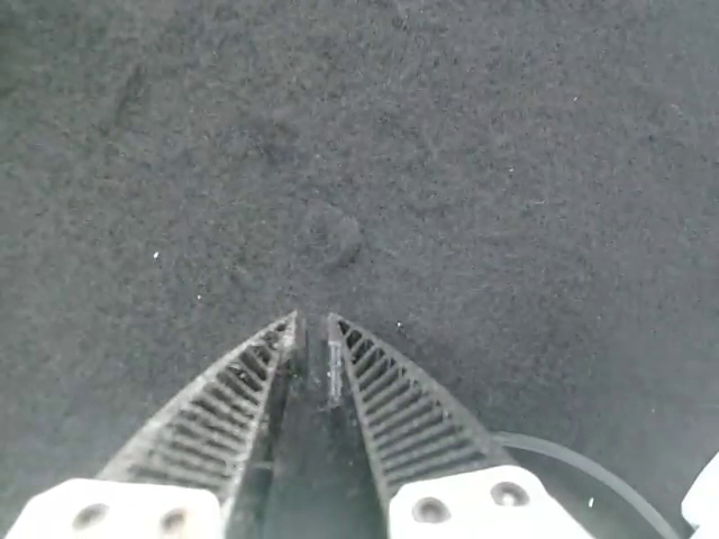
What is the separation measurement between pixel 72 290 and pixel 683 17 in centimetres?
23.0

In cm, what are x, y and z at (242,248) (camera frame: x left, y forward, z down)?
(3.2, 14.5, -0.4)

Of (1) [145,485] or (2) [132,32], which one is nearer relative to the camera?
(1) [145,485]

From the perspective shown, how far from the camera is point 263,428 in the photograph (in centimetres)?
9.7

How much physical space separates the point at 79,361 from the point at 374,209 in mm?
90

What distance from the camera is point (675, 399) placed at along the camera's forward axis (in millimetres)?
161

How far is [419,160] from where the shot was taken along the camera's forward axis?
16.0 cm

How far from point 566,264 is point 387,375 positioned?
0.085 m

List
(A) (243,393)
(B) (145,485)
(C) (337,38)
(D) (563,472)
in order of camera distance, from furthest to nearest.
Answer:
(C) (337,38) → (D) (563,472) → (A) (243,393) → (B) (145,485)

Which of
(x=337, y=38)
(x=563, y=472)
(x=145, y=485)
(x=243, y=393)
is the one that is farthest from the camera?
(x=337, y=38)

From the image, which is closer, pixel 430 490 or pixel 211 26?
pixel 430 490

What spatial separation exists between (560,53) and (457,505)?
15.9 cm

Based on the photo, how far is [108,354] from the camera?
0.133 meters

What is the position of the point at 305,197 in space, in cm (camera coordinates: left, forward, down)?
(1.4, 15.1, -1.9)

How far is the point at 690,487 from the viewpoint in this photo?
15.7cm

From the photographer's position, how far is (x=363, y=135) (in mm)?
158

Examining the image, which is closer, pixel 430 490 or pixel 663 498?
pixel 430 490

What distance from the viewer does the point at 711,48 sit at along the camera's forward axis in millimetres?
192

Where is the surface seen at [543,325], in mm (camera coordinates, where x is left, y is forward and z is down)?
(-58, 157, 19)

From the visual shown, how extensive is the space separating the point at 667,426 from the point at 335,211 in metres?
0.123

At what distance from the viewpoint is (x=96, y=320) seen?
0.134 metres

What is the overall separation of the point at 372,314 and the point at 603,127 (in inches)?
4.13

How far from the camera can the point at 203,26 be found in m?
0.155
